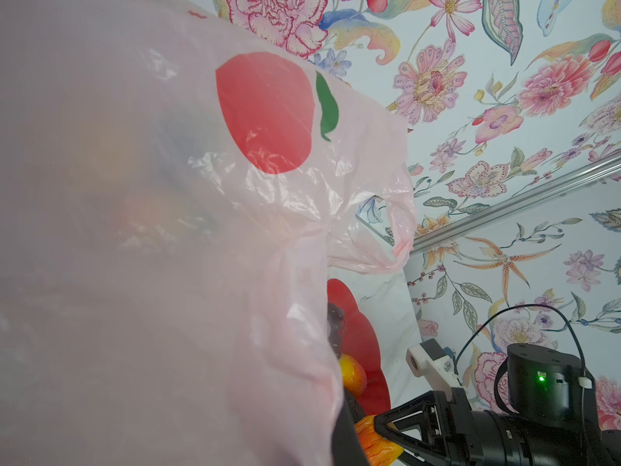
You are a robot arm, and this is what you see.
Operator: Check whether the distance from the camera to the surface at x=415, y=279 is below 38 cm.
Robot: no
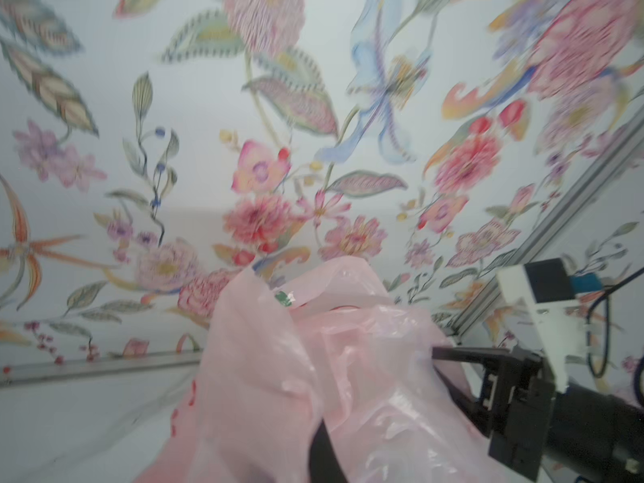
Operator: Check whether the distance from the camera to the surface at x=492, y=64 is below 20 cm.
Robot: no
